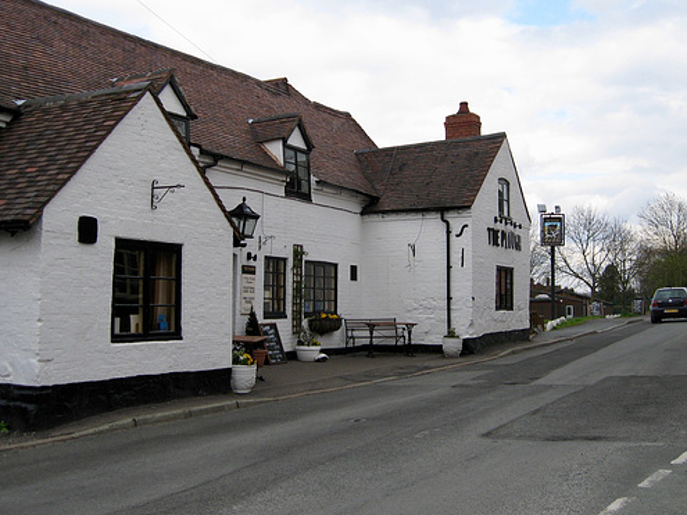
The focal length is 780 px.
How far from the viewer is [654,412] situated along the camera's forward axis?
36.2 ft

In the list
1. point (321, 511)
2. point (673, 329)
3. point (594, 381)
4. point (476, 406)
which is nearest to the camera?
point (321, 511)

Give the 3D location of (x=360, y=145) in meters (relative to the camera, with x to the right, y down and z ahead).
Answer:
(0.59, -3.94, 27.29)

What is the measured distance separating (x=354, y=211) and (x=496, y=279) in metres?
5.17

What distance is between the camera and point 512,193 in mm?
26493

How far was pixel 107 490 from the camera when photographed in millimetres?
7359

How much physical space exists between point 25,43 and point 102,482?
443 inches

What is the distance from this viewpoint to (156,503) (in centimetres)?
684

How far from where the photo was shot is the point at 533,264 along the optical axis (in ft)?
244

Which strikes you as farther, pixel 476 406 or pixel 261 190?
pixel 261 190

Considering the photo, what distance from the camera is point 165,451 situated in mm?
9137

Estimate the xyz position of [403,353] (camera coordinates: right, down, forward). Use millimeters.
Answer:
(1743, 2788, 22826)

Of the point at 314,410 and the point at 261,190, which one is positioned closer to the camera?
the point at 314,410

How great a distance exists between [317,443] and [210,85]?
14.2 metres

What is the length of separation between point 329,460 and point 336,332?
44.5 feet

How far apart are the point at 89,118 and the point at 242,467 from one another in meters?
6.54

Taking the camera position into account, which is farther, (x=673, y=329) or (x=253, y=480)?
(x=673, y=329)

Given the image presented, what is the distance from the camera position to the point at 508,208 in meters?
26.0

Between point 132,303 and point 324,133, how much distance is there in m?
14.1

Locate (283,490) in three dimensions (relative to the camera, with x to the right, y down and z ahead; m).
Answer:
(-0.54, 2.10, 7.12)

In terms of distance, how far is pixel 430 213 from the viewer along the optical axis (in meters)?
22.9

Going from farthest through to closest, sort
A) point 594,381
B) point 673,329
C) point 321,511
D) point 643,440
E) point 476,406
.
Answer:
point 673,329 → point 594,381 → point 476,406 → point 643,440 → point 321,511

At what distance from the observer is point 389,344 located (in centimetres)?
2306
